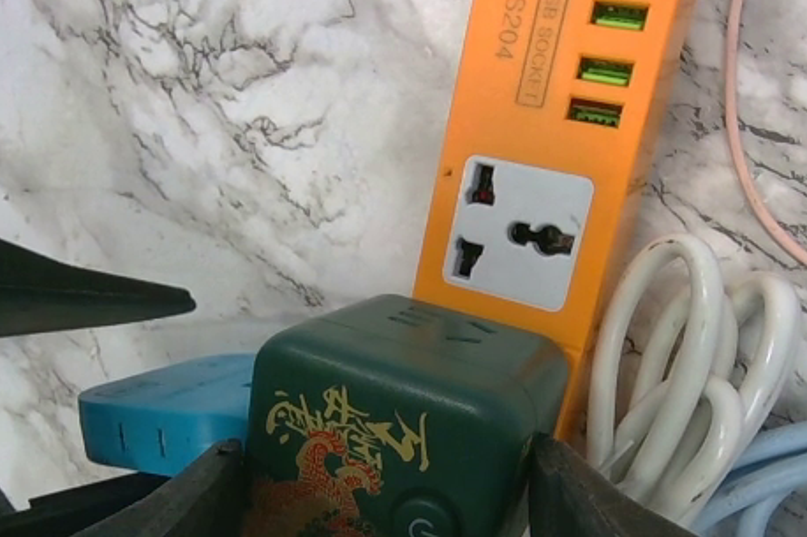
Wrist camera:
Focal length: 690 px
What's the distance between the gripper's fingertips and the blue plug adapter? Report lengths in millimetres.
59 mm
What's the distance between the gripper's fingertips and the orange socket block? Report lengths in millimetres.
112 mm
